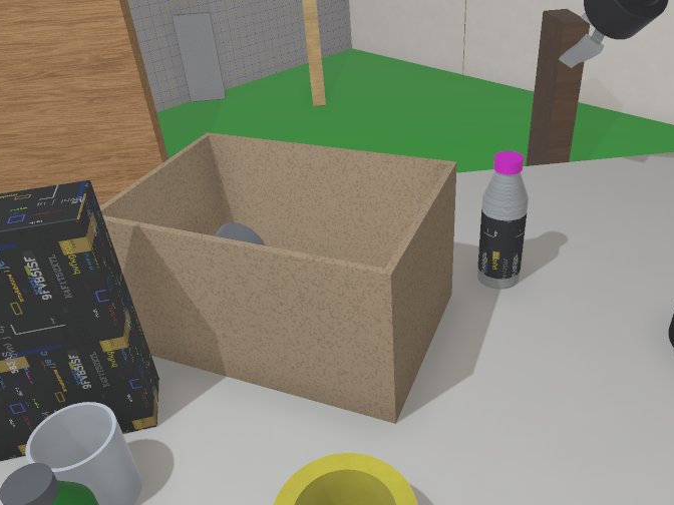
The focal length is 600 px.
the surface at column 569, row 249 camera depth (centimeters): 74.8
point-to-point distance the bottle located at column 502, row 223–the surface at column 569, row 249 (centimeters): 15.6
the box located at column 20, row 320 vs the bottle located at column 502, row 223 closest: box
the surface at column 194, row 219 distance from viewpoint (centimeters): 70.5
depth reading for the surface at column 32, row 455 (centimeters): 46.3
the box located at column 20, row 320–the surface at column 198, row 361 distance (centimeters): 18.8
spatial distance the surface at column 40, row 407 to the surface at column 32, row 455 (centimeters): 7.0
